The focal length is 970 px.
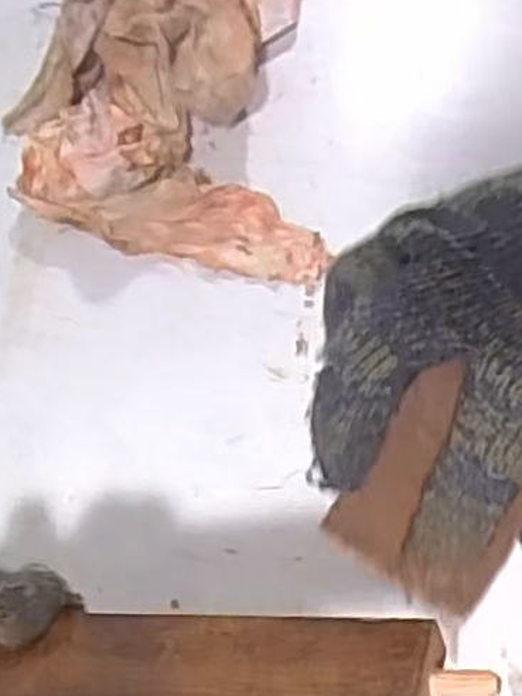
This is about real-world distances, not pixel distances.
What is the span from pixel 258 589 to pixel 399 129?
0.277 metres

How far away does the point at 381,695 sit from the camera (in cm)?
24.6

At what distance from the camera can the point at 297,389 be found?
0.494m

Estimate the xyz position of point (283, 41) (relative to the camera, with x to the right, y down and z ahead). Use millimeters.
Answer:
(14, -171, 588)

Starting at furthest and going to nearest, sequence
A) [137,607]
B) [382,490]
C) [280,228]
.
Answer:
[280,228]
[137,607]
[382,490]

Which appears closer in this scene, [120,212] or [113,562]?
[113,562]

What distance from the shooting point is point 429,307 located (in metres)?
0.245

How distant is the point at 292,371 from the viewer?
0.500 meters

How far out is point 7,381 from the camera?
0.511m

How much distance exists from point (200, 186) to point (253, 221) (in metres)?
0.033

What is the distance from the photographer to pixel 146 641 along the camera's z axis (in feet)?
0.952

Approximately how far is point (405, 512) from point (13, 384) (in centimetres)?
29.5

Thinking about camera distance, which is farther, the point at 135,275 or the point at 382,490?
the point at 135,275

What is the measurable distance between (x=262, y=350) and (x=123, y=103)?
0.163 m

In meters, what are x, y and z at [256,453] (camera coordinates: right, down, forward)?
(-0.002, 0.053, 0.482)

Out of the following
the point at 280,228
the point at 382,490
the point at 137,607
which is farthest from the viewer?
the point at 280,228

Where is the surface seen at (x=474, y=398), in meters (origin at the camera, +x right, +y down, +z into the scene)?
(0.054, 0.013, 0.244)

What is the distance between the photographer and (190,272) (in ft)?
1.735

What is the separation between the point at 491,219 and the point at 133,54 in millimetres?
348

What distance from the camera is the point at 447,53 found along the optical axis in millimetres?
589

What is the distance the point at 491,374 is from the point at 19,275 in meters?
0.353

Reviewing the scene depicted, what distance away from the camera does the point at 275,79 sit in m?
0.583

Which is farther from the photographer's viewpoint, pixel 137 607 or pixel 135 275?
pixel 135 275
